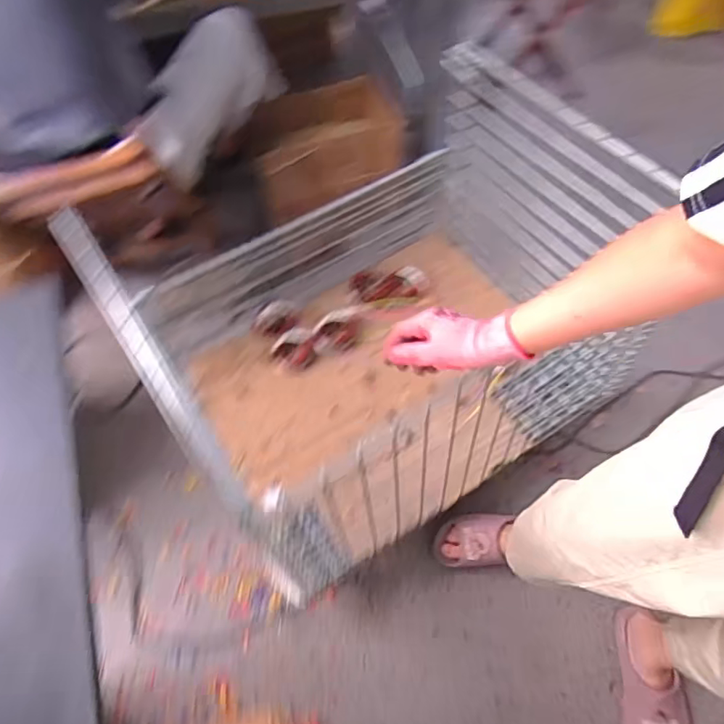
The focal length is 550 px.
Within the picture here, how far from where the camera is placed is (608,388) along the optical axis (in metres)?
1.13

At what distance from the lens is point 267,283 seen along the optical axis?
1217mm

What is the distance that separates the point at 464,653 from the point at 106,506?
2.678 feet

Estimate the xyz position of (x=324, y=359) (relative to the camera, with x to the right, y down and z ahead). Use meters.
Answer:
(-0.083, -0.006, 1.230)

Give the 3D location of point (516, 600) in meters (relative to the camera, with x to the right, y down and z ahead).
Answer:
(0.308, 0.476, 1.105)

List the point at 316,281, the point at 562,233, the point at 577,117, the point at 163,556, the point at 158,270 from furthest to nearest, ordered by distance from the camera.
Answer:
the point at 158,270, the point at 316,281, the point at 163,556, the point at 562,233, the point at 577,117

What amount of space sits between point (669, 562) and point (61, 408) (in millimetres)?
587

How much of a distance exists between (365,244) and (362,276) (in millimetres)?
77

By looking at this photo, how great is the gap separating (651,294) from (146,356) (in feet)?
3.29

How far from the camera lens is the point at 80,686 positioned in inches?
14.77

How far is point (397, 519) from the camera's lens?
1035mm

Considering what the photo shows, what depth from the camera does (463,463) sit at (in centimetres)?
107.2

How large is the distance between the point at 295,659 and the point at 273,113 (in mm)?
1250

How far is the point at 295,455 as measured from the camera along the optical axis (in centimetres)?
112.8

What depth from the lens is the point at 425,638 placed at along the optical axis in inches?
42.22

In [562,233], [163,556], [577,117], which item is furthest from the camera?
[163,556]

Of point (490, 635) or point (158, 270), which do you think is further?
point (158, 270)

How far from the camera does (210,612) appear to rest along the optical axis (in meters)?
1.14

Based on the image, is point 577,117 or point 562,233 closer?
point 577,117

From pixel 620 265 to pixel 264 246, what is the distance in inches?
32.36

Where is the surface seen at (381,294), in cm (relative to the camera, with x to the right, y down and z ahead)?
(4.5, -15.8, 128.7)

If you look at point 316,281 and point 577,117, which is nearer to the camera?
point 577,117

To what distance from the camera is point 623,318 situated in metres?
0.46
